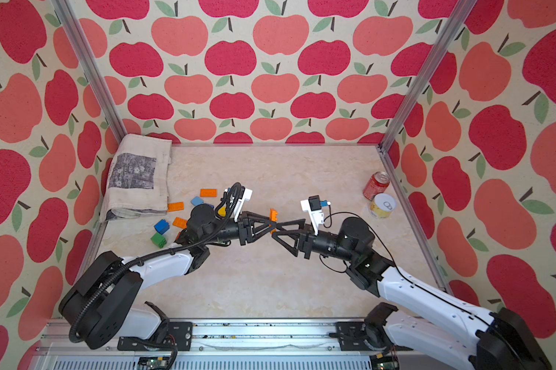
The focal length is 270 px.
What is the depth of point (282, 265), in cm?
88.7
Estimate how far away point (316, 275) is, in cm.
86.6
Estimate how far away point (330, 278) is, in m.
0.86
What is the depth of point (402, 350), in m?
0.72
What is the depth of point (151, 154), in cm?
113.8
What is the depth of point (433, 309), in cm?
48.7
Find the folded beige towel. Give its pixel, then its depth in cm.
(136, 185), 101.9 cm
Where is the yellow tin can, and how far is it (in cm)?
(382, 204), 96.1 cm
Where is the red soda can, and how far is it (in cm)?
(377, 184), 96.8 cm
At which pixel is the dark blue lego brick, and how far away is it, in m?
(161, 226), 0.952 m
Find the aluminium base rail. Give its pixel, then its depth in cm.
(221, 350), 72.9 cm
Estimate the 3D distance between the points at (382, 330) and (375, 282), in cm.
16.4
